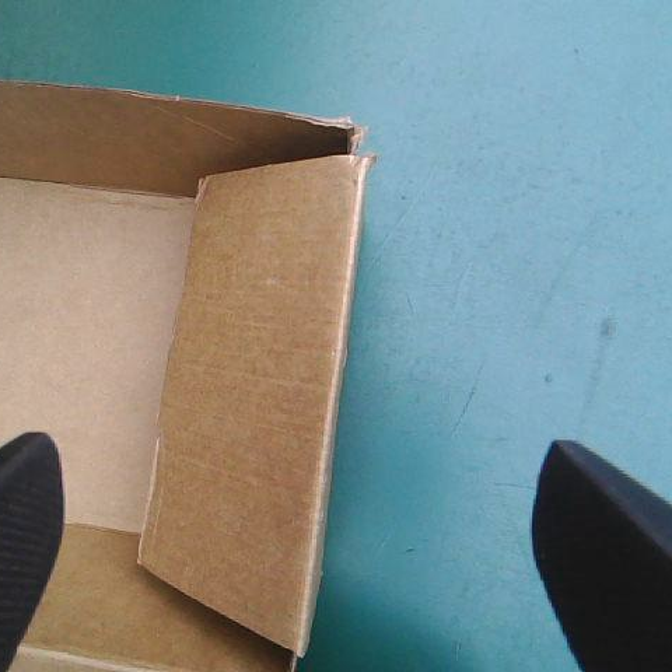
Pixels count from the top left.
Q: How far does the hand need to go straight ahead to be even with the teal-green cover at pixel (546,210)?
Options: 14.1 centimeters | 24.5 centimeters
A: 24.5 centimeters
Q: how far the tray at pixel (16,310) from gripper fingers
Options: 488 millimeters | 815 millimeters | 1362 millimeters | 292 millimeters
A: 292 millimeters
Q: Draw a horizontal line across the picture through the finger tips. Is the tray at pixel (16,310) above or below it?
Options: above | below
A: above
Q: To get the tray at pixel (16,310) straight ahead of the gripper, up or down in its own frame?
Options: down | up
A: down
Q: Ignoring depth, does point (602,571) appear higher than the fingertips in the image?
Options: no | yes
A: no
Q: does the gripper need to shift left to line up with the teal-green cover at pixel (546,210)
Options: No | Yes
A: No
